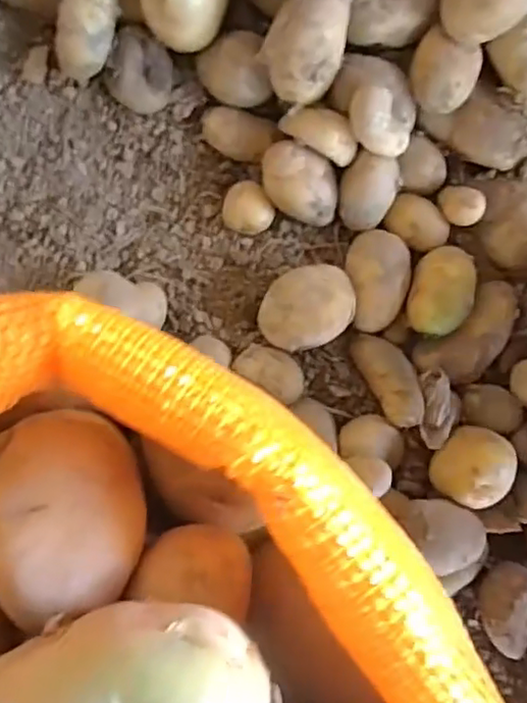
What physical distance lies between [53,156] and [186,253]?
0.136 meters

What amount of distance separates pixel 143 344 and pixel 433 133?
0.404 m

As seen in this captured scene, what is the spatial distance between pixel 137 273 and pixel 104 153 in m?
0.114

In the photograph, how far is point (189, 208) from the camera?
534mm

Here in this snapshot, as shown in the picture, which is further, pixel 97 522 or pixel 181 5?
pixel 181 5

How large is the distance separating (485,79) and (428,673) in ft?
1.485

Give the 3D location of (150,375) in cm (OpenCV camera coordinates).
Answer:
(-3.3, 0.7, 18.5)

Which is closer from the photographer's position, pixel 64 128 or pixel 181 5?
pixel 181 5

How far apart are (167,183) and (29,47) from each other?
0.158 meters

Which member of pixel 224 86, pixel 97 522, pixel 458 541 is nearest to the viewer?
pixel 97 522

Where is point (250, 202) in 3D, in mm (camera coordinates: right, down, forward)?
(-11, -117, 509)

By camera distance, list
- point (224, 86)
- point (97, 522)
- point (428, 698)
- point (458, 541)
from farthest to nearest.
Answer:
point (224, 86)
point (458, 541)
point (97, 522)
point (428, 698)

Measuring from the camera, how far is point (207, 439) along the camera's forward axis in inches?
7.21

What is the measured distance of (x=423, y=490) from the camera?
0.500m

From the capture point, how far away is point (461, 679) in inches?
7.18

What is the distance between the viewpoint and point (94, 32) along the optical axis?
1.569 ft

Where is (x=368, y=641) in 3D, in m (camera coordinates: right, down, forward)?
(0.030, 0.082, 0.181)

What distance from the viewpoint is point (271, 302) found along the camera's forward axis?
477 millimetres

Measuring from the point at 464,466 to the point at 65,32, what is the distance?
1.417ft

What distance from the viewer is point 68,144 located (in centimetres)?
52.6

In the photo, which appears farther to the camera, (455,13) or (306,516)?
(455,13)

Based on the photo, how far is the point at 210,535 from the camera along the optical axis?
237mm

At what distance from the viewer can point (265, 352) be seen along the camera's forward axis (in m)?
0.477
